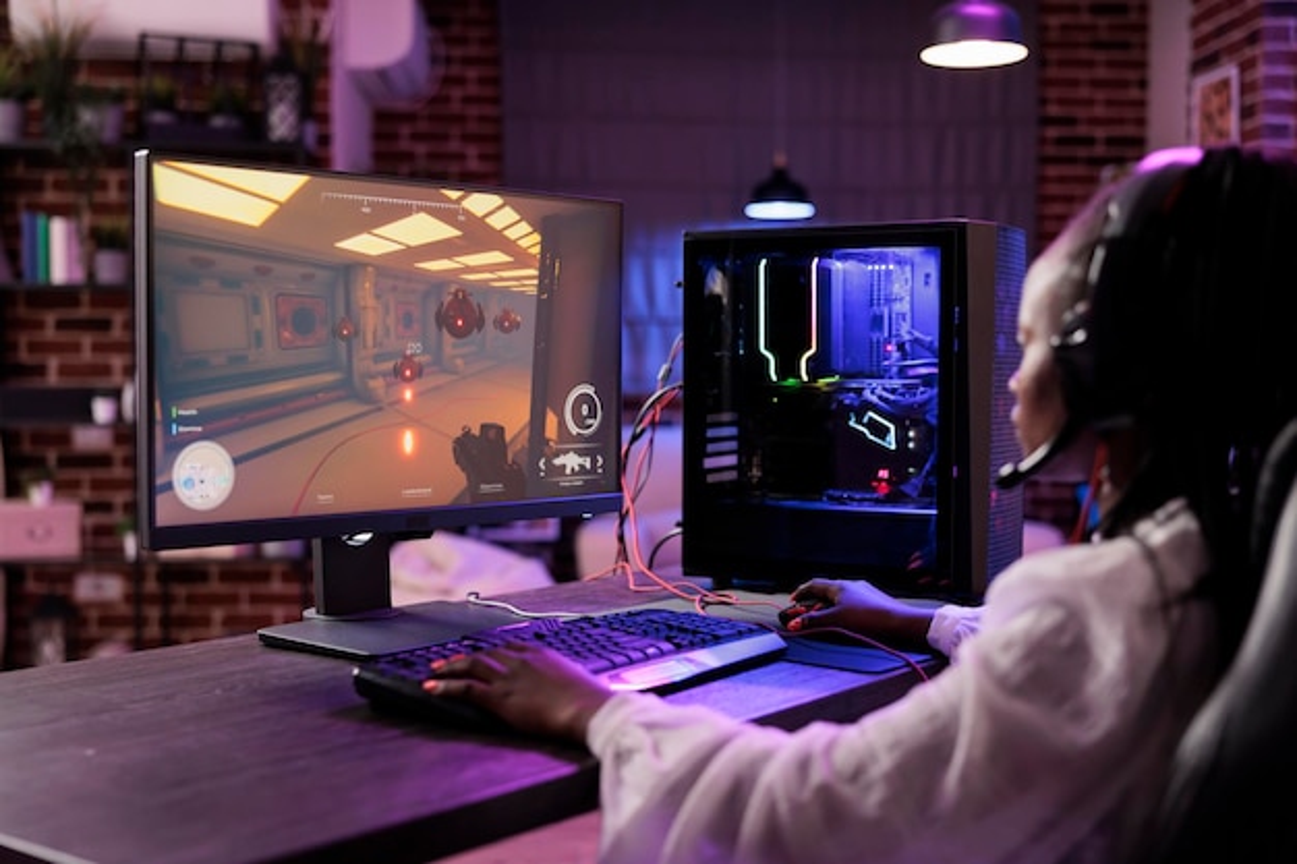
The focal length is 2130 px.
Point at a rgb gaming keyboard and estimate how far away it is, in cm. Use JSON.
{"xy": [589, 647], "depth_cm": 198.4}
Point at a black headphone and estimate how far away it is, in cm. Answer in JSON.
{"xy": [1117, 313], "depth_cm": 163.1}
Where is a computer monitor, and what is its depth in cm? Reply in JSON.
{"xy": [367, 367], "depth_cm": 218.0}
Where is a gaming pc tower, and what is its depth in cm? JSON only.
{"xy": [852, 407], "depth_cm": 252.2}
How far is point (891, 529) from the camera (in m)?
2.476
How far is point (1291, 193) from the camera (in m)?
1.612
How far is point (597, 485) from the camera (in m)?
2.423
